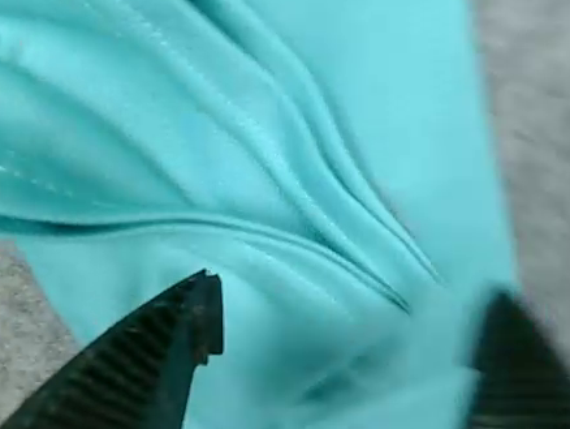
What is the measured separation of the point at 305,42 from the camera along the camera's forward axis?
0.130 m

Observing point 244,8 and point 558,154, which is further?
point 558,154

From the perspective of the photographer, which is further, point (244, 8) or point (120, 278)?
point (120, 278)

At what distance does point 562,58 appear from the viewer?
0.453ft

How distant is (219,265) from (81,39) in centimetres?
6.2

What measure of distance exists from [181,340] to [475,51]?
0.091m

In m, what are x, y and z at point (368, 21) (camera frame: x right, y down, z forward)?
(0.019, -0.043, 0.133)

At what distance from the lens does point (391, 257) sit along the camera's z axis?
0.486ft

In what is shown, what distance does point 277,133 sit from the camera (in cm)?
13.5

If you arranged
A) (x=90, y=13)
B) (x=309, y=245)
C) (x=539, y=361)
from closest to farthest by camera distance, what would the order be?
(x=539, y=361)
(x=90, y=13)
(x=309, y=245)

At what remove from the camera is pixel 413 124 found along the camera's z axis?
140mm

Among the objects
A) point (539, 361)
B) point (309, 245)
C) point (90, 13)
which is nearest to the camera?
point (539, 361)

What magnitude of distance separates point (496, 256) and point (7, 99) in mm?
124

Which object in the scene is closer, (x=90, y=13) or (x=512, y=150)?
(x=90, y=13)

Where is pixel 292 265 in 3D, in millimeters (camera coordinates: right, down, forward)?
(2, 13, 148)

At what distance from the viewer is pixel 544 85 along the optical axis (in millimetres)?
141

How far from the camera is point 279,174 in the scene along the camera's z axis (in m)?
0.138

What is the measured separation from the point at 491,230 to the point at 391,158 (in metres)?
0.033

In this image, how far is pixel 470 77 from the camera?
13.9cm

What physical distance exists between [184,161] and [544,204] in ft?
0.304

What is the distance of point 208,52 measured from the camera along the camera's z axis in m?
0.127

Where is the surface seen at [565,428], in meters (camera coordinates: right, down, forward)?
(0.040, 0.030, 0.087)
